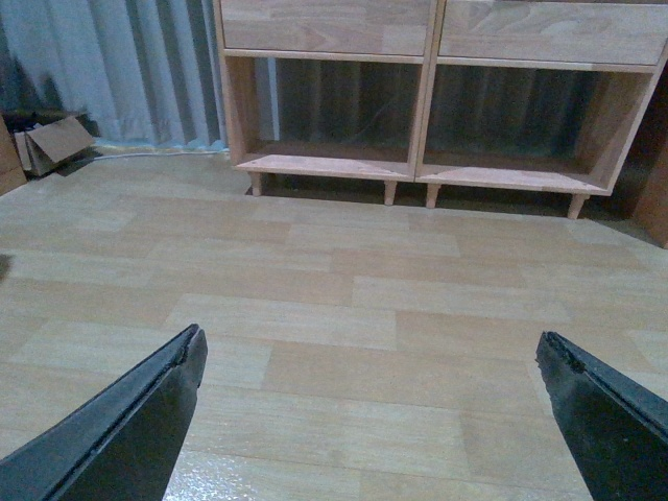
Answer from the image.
From the camera, how far is the point at x=221, y=386? (in cm) Round it.

approx. 73 cm

Checking: how far is the point at x=146, y=256 from the point at x=348, y=262? (in cm) Round it.

approx. 52 cm

what depth is the point at x=60, y=360 at
(in cm) Round it.

approx. 76 cm

